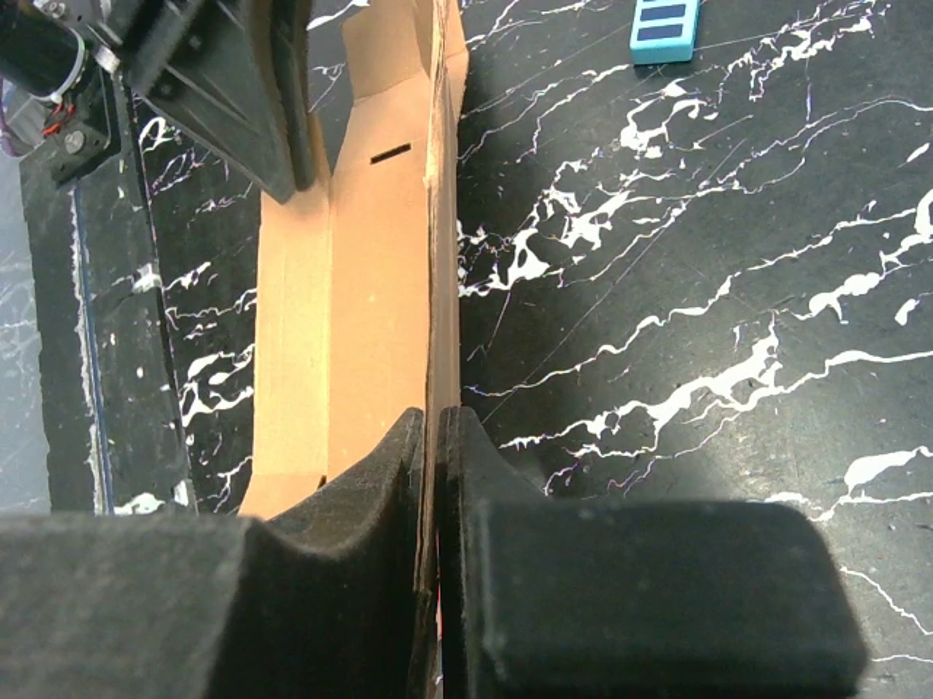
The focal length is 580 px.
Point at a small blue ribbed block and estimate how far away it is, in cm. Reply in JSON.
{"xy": [652, 25], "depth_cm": 27.9}
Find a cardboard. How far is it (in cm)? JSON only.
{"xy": [357, 324], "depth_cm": 32.0}
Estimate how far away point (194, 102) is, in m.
0.275
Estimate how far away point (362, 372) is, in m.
0.314
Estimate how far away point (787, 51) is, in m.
0.266
